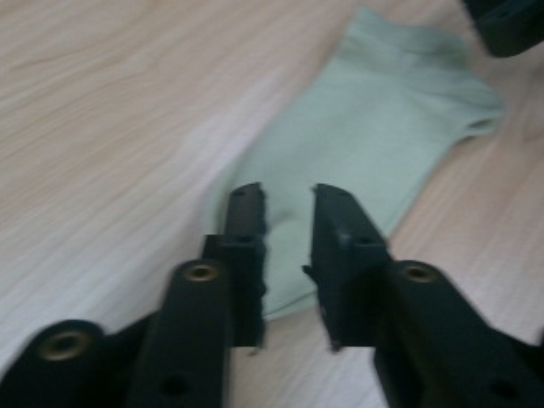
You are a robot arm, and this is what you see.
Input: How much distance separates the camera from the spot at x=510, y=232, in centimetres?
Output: About 18.5 cm
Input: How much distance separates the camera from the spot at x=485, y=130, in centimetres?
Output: About 20.9 cm
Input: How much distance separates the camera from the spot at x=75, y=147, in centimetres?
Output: About 17.5 cm
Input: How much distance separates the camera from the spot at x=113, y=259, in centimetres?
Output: About 15.5 cm
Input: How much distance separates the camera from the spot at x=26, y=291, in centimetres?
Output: About 14.4 cm
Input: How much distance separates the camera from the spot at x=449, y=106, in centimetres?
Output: About 20.6 cm
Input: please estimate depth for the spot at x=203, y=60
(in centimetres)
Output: About 21.0 cm
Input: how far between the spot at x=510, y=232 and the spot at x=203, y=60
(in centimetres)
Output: About 18.5 cm
